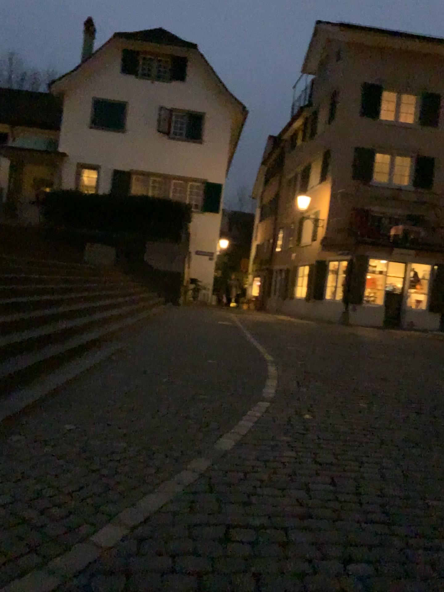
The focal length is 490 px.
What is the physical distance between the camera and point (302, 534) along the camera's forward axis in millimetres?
2588

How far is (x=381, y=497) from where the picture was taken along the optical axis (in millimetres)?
3127

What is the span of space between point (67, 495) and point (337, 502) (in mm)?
1593

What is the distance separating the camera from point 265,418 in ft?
15.3

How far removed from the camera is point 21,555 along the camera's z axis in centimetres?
218

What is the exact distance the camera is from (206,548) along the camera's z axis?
239 centimetres

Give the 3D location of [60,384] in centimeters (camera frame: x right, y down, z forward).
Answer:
(-156, 91, 478)

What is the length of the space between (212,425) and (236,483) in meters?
1.17

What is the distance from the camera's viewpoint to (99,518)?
2.57 meters

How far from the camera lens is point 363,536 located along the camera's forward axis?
2619 mm

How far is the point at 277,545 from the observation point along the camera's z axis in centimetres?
246

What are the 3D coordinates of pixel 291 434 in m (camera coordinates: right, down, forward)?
(0.60, 1.25, 4.24)

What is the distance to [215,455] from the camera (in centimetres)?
362

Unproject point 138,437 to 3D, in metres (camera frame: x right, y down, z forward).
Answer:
(-0.63, 1.13, 3.77)
